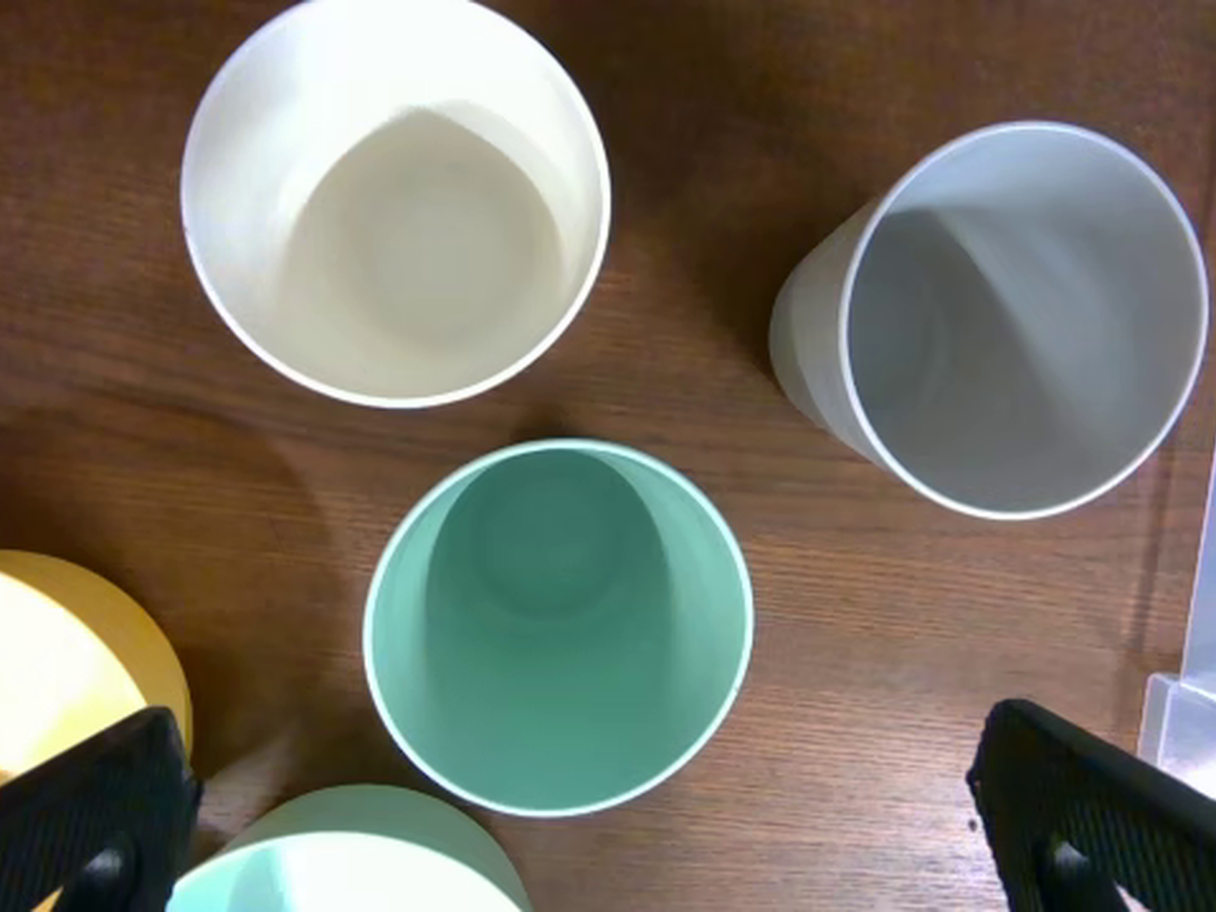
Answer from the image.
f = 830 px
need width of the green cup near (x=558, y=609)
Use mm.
About 76 mm across.
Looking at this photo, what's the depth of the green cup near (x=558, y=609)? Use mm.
246 mm, roughly.
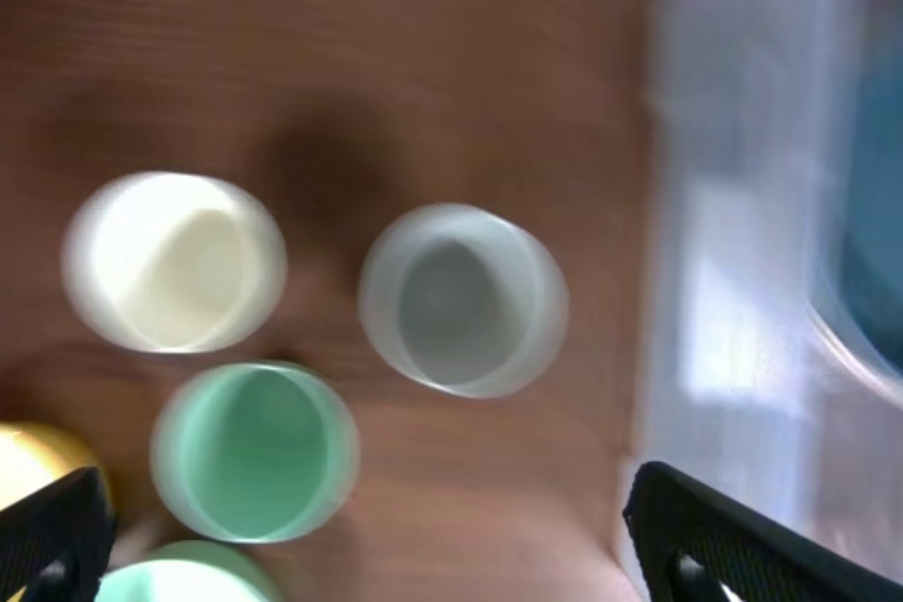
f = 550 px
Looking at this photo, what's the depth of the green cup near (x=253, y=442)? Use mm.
311 mm, roughly.
